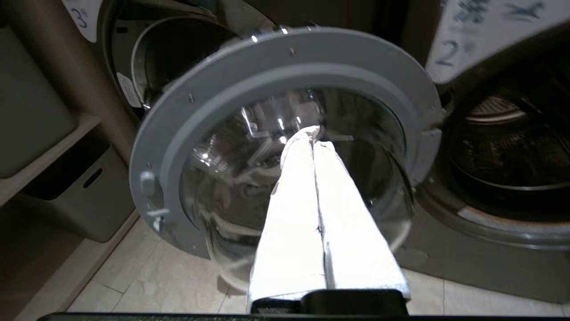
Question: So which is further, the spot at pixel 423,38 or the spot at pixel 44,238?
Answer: spot at pixel 44,238

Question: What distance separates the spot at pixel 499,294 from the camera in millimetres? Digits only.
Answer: 939

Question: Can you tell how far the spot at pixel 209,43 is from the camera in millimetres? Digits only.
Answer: 585

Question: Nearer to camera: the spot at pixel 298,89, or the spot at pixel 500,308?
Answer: spot at pixel 298,89

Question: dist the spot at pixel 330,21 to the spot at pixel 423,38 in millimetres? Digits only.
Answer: 151

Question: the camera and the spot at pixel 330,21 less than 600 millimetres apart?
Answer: Yes.

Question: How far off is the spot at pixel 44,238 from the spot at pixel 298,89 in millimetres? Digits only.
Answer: 1357

